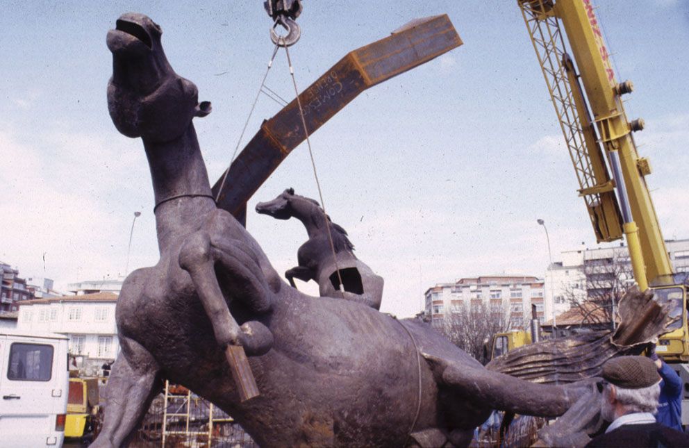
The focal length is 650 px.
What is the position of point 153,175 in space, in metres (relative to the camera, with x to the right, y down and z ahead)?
(-1.09, -0.28, 3.73)

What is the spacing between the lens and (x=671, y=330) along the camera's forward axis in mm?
4918

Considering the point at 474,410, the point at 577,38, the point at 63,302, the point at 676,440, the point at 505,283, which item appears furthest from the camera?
the point at 505,283

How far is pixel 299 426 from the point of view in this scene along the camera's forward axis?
3.54m

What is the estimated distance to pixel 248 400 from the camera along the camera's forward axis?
3531 millimetres

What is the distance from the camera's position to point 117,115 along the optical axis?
3.52 m

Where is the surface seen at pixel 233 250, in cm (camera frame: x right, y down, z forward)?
(-55, 13, 322)

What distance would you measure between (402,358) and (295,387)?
0.78 m

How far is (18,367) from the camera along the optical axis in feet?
29.8

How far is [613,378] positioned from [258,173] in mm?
3333

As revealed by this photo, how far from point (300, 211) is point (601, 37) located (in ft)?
30.4

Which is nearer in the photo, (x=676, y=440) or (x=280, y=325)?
(x=676, y=440)

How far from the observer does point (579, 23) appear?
464 inches

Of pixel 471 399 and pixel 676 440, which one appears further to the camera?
pixel 471 399

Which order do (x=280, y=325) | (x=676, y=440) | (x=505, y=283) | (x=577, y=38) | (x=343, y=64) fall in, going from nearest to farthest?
(x=676, y=440)
(x=280, y=325)
(x=343, y=64)
(x=577, y=38)
(x=505, y=283)

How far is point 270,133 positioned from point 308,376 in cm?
245

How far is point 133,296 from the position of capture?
3.42m

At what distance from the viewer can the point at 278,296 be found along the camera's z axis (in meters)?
3.56

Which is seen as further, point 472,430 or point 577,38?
point 577,38

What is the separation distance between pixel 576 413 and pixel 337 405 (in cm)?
139

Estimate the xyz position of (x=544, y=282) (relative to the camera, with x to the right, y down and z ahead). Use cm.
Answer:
(2071, 603, 6750)

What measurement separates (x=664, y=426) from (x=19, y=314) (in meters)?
65.8

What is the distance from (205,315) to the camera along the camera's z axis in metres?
3.25
